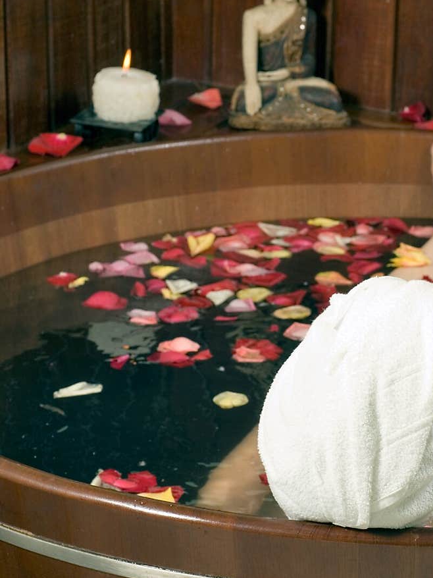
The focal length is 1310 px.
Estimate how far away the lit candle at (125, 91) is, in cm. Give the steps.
Edge pixels: (129, 49), (129, 124)
Physical size: about 16.1 cm
Size in pixels = 124 - 49 = 75 px
Distance from the camera = focal length * physical size / size in pixels = 1310 * 16.1 / 75 = 281.2 cm
